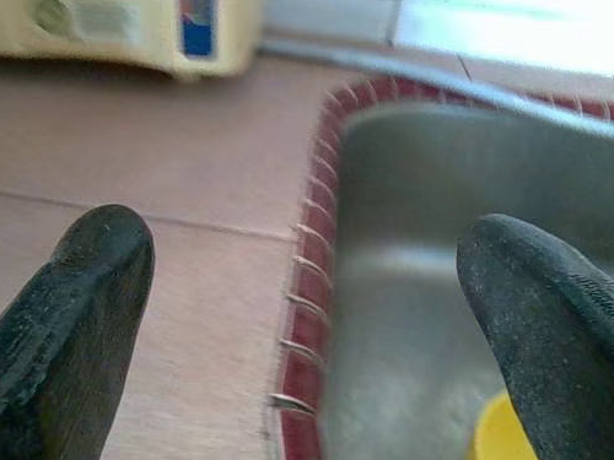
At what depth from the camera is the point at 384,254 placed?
0.400 metres

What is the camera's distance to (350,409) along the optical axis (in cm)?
31.1

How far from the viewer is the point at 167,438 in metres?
0.133

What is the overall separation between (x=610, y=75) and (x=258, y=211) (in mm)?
364

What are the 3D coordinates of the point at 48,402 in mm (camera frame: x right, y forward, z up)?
(-31, 58, -21)

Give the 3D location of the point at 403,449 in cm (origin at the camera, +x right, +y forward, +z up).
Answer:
(5.6, 29.6, -13.0)

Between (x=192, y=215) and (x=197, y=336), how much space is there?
0.212 ft

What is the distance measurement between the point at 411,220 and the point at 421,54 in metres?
0.137

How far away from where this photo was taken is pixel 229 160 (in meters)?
0.246

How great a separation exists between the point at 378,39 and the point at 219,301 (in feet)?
1.035

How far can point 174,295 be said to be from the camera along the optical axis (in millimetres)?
173

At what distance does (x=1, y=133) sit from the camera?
23.7 cm

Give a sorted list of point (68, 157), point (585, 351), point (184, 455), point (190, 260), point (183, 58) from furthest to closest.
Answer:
point (183, 58) → point (68, 157) → point (190, 260) → point (184, 455) → point (585, 351)

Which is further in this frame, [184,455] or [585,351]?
[184,455]

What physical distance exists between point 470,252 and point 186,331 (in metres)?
0.099

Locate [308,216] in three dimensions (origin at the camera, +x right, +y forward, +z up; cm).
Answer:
(0.0, 21.6, 0.6)

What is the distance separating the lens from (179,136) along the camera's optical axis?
0.257 m

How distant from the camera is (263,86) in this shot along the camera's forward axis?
1.043ft

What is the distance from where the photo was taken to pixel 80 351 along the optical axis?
0.065 metres

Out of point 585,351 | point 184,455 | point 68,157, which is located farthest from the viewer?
point 68,157

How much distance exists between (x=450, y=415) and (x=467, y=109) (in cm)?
20.6

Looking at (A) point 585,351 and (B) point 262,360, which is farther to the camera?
(B) point 262,360
